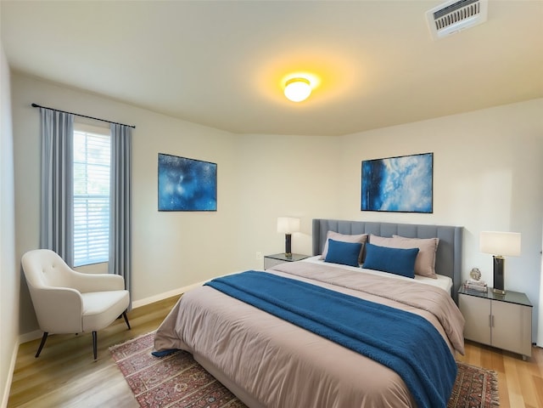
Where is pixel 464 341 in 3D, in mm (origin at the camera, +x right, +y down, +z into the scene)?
(2061, 1463, 2752)

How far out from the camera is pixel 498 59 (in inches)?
79.2

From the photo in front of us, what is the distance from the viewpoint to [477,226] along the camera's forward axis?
305cm

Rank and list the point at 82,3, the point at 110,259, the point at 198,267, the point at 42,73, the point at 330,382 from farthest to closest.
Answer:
the point at 198,267 → the point at 110,259 → the point at 42,73 → the point at 82,3 → the point at 330,382

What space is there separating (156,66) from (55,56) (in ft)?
2.65

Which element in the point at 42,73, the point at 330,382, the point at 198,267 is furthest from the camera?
the point at 198,267

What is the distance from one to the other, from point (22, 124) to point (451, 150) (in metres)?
4.77

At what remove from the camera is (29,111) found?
257cm

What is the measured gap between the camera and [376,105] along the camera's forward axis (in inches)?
119

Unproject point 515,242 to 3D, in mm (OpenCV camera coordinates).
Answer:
(2368, 375, 2502)

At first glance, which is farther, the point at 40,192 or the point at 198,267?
the point at 198,267

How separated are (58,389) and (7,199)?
4.95ft

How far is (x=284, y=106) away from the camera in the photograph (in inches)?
125

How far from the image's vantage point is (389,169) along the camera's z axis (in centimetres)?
375

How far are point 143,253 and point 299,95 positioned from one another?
9.16 feet

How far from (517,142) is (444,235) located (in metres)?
1.26

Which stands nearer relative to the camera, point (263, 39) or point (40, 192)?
point (263, 39)

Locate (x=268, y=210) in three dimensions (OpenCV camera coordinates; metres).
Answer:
(-0.05, 0.11, 4.57)

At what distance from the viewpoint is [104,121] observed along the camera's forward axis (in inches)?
121

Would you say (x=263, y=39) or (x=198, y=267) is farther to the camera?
(x=198, y=267)

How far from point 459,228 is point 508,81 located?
1590 mm

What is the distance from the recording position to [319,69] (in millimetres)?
2242

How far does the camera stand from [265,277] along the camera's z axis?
265 cm
